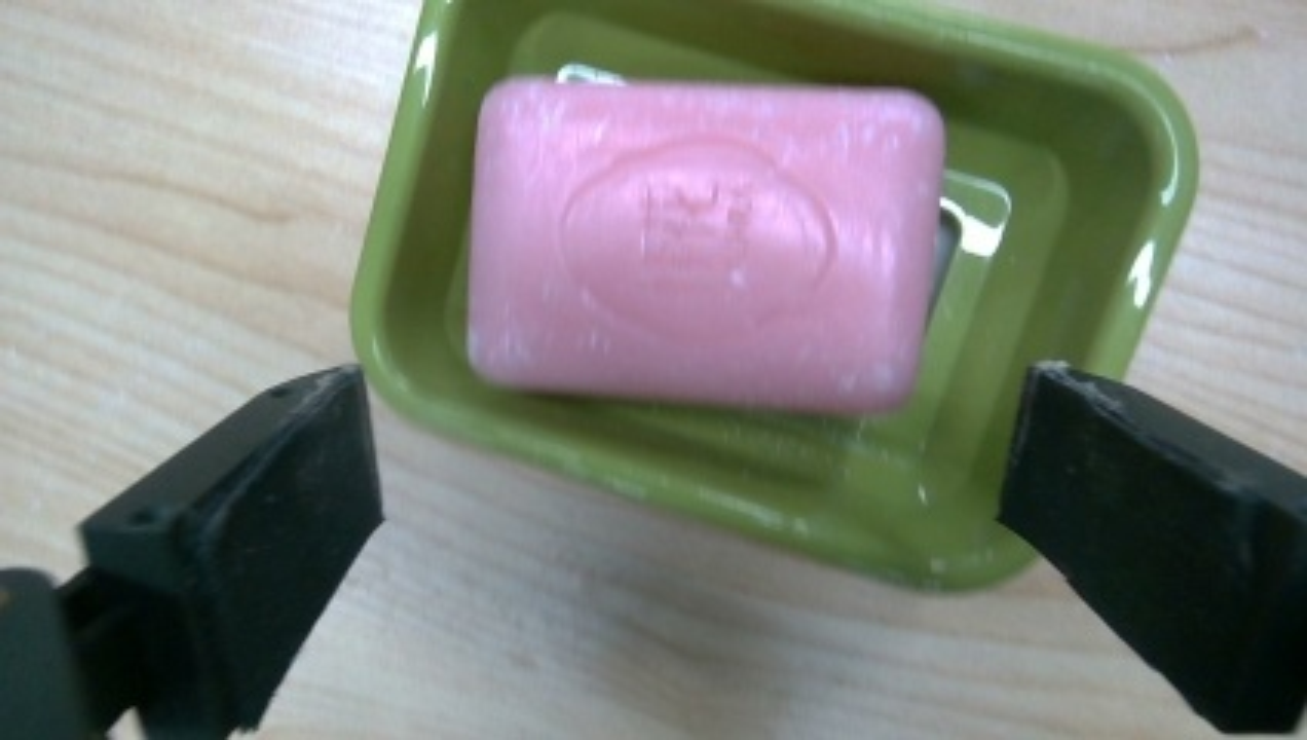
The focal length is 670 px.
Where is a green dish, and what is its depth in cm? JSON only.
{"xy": [1151, 171], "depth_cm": 9.9}
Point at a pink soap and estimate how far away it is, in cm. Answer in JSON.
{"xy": [701, 245], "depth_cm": 10.0}
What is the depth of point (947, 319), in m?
0.127
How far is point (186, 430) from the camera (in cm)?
16.5
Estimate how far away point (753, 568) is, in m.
0.150
